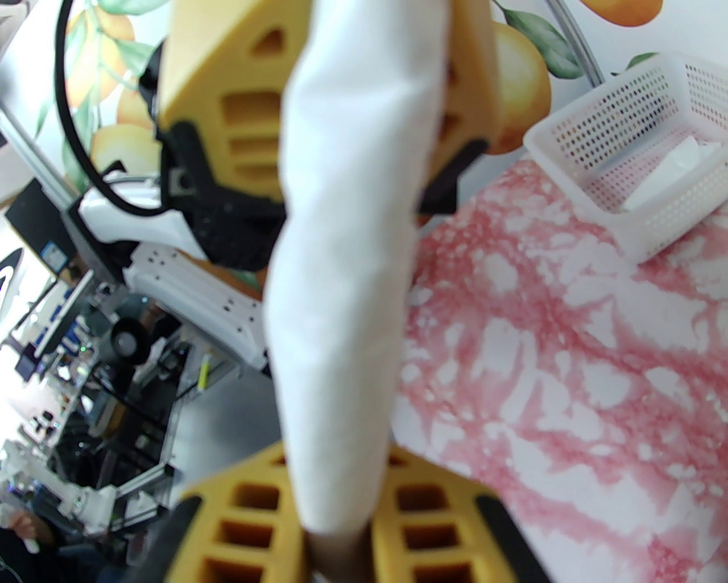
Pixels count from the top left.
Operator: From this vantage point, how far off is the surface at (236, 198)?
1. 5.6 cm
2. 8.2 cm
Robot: 2. 8.2 cm
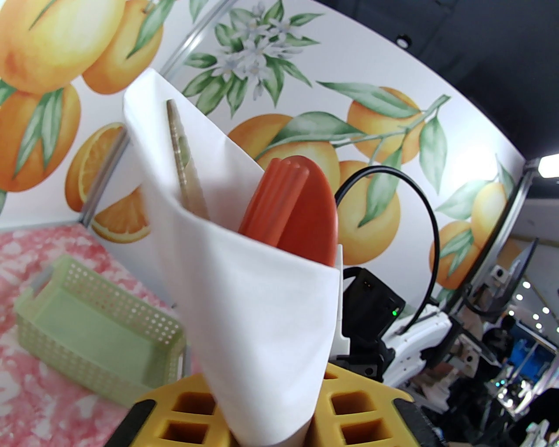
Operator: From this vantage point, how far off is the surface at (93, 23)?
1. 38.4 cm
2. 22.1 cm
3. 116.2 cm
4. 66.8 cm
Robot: 1. 38.4 cm
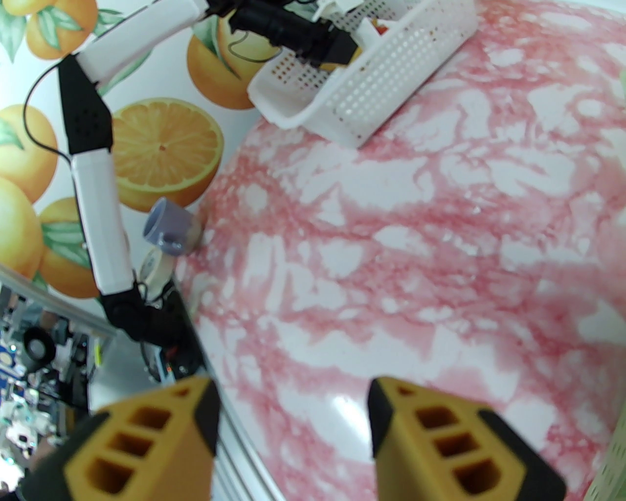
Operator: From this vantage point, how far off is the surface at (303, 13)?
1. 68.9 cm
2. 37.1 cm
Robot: 1. 68.9 cm
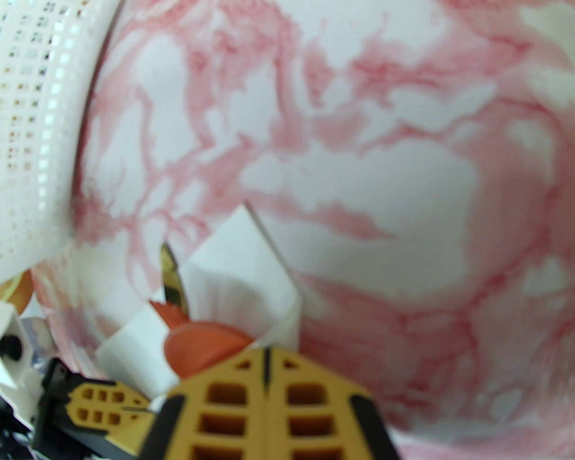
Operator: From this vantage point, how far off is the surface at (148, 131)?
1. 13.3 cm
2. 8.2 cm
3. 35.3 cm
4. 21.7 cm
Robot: 1. 13.3 cm
